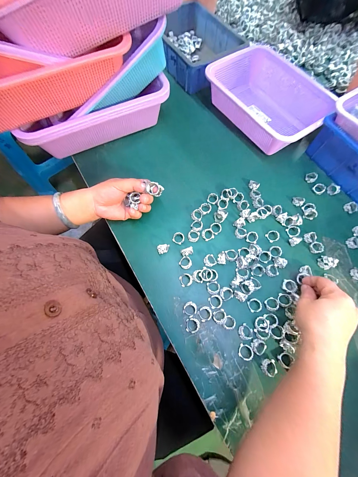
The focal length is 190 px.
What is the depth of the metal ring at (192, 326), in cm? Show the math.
Endpoints: (192, 317), (192, 333)
Actual span ≈ 2.6 cm
Span in pixels = 333 − 317 = 16 px
Distance = focal length × actual span ÷ span in pixels = 190 × 2.6 ÷ 16 = 30.9 cm
